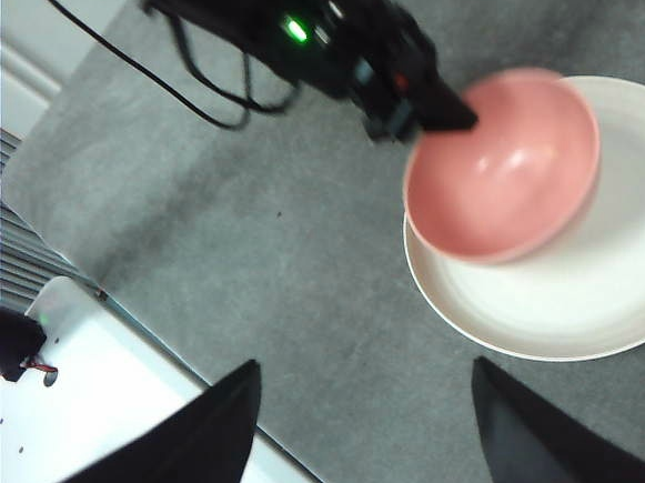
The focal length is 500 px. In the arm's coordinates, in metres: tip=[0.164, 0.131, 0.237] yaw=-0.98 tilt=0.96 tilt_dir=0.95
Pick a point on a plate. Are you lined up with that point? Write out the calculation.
Plate: pixel (622, 280)
Spot straight below the gripper: (530, 466)
Gap right in the picture ≈ 0.072 m
Gap up in the picture ≈ 0.105 m
Picture right, in the arm's axes = (cos(yaw), sin(yaw)) = (cos(-0.98), sin(-0.98)) = (0.557, -0.830)
Picture up, in the arm's axes = (-sin(yaw), cos(yaw)) = (0.830, 0.557)
Move = gap right · picture right + gap up · picture up = 0.072 · (0.557, -0.830) + 0.105 · (0.830, 0.557) = (0.127, -0.001) m
Goal = tip + move = (0.164, 0.131) + (0.127, -0.001) = (0.291, 0.130) m
Distance to move = √(0.127² + (-0.001)²) = 0.127 m
Lined up (within 0.02 m)? 0.127 ≥ 0.02, so no
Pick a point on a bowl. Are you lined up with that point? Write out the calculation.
Bowl: pixel (501, 169)
Spot straight below the gripper: (530, 466)
Gap right in the picture ≈ 0.016 m, after correcting for the viewing angle (in raw pixels, the point is left of the landing spot)
Gap up in the picture ≈ 0.182 m
Picture right, in the arm's axes = (cos(yaw), sin(yaw)) = (cos(-0.98), sin(-0.98)) = (0.557, -0.830)
Picture up, in the arm's axes = (-sin(yaw), cos(yaw)) = (0.830, 0.557)
Move = gap right · picture right + gap up · picture up = 0.016 · (0.557, -0.830) + 0.182 · (0.830, 0.557) = (0.160, 0.088) m
Goal = tip + move = (0.164, 0.131) + (0.160, 0.088) = (0.324, 0.219) m
Distance to move = √(0.160² + 0.088²) = 0.183 m
Lined up (within 0.02 m)? 0.183 ≥ 0.02, so no
